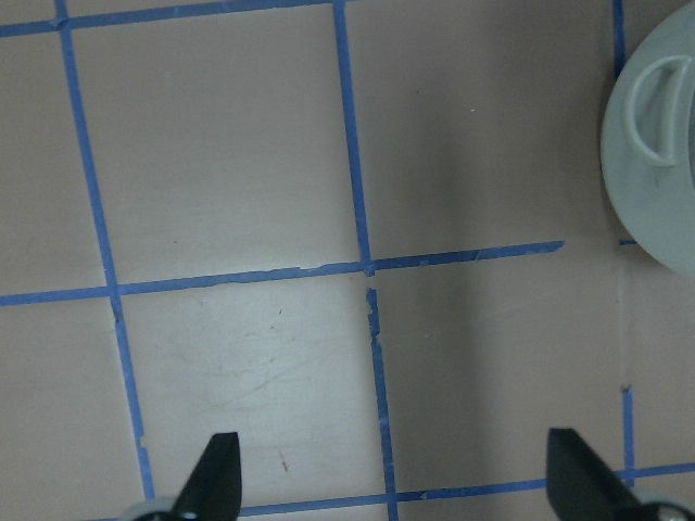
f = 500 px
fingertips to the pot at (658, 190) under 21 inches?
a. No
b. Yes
b. Yes
